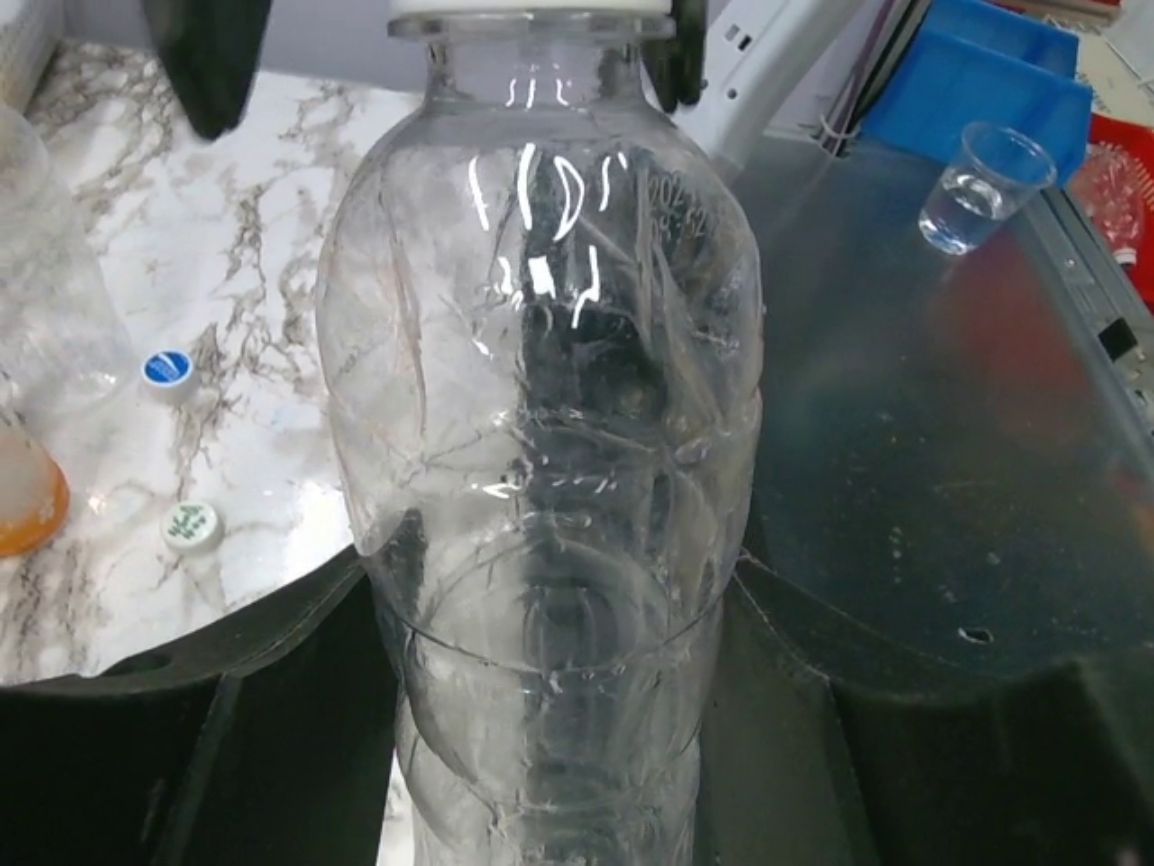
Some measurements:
Measuring in pixels up from the bottom edge of the photo, is the white cap @ (190,525) at a lesser height than the loose blue cap @ (166,368)?
Answer:
Yes
For the shortest reach from an image edge to the loose blue cap @ (166,368), should the arm enter from the left or right edge?
Answer:
Left
Were the photo printed and hung upside down on a wall, which of the white cap @ (190,525) or the loose blue cap @ (166,368) would be seen nearer the floor?
Answer:
The loose blue cap
